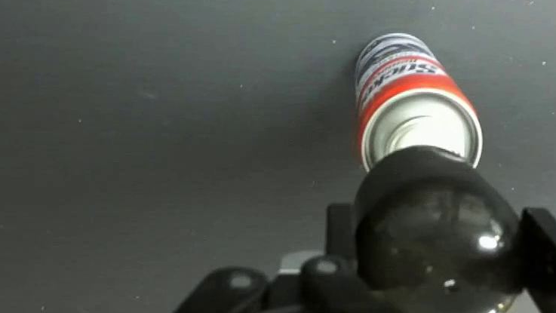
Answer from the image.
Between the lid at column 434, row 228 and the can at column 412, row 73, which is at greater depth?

can

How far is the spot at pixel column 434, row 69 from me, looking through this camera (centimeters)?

25.5

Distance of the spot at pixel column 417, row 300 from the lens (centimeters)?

14.7

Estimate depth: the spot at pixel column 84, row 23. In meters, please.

0.374

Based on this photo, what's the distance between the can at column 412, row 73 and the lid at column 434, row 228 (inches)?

4.5

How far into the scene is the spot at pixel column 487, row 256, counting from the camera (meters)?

0.145

